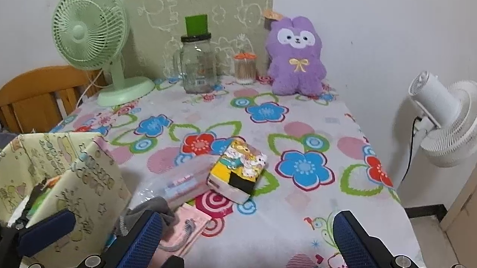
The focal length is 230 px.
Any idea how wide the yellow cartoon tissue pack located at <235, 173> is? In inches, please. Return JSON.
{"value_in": 2.0}
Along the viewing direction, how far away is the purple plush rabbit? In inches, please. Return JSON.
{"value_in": 19.1}
